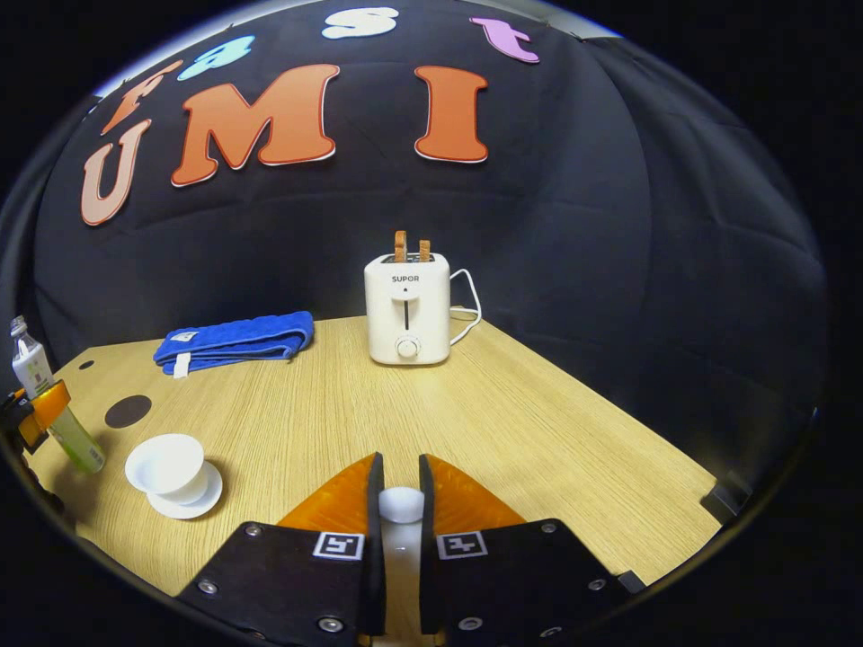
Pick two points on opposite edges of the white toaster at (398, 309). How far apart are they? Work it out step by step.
Actual size ≈ 12.6 cm
Edge pixels: (366, 309), (449, 309)
Apparent size = 449 − 366 = 83 px
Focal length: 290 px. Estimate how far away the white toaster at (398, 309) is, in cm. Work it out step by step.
Depth = focal length × actual size / apparent size = 290 × 12.6 / 83 = 44.0 cm
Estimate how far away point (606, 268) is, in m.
0.591
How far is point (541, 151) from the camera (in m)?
0.558
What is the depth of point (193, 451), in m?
0.171
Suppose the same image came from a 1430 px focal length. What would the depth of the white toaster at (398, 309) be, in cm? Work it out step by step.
Depth = focal length × actual size / apparent size = 1430 × 12.6 / 83 = 217.1 cm
